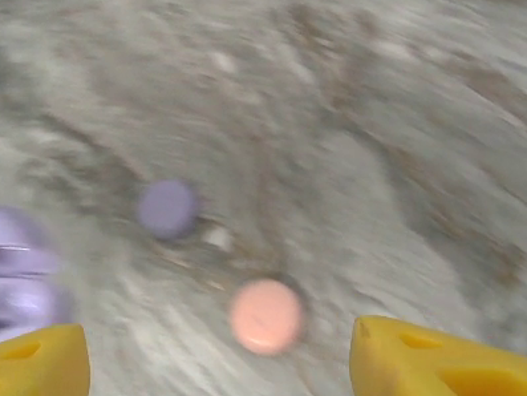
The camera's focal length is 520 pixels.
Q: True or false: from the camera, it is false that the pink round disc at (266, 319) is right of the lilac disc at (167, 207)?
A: false
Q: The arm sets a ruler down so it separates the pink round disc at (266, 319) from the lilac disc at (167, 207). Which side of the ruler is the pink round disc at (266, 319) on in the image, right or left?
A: right
